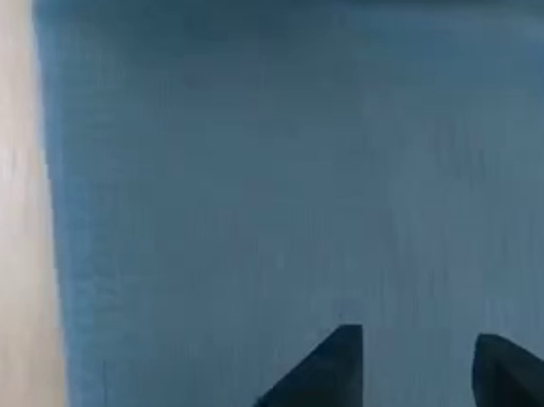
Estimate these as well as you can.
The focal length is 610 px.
- At what distance from the camera does point (x=154, y=213) appear in cm? Roughly is fine. Reply in plain English.
- Roughly 14 cm.
- Give me the depth of point (x=421, y=152). I need it in cm. Roughly is fine. Reply in plain English.
- Approximately 16 cm.
- Point (x=34, y=34) and point (x=535, y=19): which one is nearer to the camera? Reply in plain English.
- Point (x=34, y=34), I think.
- What is the distance between the camera and point (x=157, y=213) in cm? Roughly is fine. Reply in plain English.
- Approximately 14 cm.
- Checking: how far is point (x=400, y=165) from my camera right now in cm? Roughly is fine. Reply in plain English.
- 16 cm, roughly.
- How far from the camera would you say point (x=507, y=254) is in cm? Roughly is fine. Reply in plain English.
- That's 16 cm.
- dist point (x=157, y=213) to point (x=507, y=254) in cm? Roughly is fine. Reply in plain English.
- They're about 9 cm apart.
